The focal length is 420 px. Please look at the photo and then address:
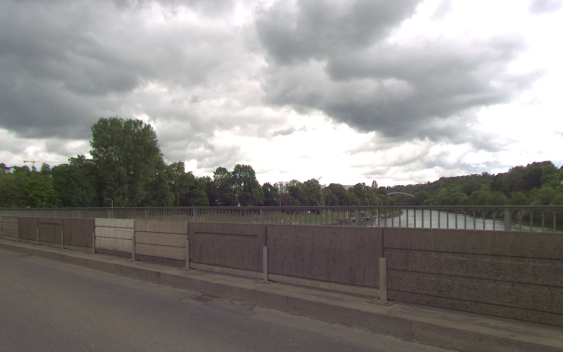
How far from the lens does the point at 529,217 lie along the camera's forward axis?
544 centimetres

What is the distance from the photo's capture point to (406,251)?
487 centimetres

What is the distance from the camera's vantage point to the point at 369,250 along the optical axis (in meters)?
5.20

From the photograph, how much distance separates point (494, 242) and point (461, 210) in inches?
75.9

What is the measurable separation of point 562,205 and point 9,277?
10.2 meters

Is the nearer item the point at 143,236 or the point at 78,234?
the point at 143,236

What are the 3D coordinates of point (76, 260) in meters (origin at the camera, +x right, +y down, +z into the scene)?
(-4.96, 2.00, 10.30)

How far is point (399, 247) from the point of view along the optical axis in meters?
4.91

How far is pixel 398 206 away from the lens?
6665 millimetres

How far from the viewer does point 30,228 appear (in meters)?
14.3

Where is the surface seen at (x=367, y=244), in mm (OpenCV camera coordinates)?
(1091, 843, 5221)

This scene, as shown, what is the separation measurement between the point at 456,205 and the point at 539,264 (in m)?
2.10

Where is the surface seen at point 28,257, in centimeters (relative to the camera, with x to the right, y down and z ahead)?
(-726, 230, 1226)

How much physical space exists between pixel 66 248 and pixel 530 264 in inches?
466

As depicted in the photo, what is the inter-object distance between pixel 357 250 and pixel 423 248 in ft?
3.04

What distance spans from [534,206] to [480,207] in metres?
0.68

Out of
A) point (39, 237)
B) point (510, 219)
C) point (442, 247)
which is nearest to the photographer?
point (442, 247)

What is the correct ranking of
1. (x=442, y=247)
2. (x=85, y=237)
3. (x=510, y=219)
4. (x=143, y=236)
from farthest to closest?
(x=85, y=237), (x=143, y=236), (x=510, y=219), (x=442, y=247)

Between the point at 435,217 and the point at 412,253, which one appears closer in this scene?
the point at 412,253

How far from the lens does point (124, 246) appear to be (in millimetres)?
9758

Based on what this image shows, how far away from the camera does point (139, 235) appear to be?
9277 millimetres

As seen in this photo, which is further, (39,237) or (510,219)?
(39,237)

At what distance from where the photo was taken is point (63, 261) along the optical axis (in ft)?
35.8
